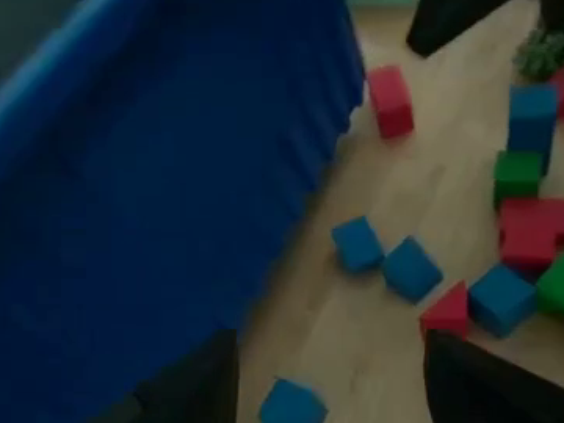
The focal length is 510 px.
Q1. I need the width of the long blue block located at (500, 293).
[A] 39 millimetres [B] 19 millimetres [C] 79 millimetres
A1. [A] 39 millimetres

Q2. the depth at the long blue block located at (500, 293)?
[A] 173 millimetres [B] 306 millimetres
A2. [B] 306 millimetres

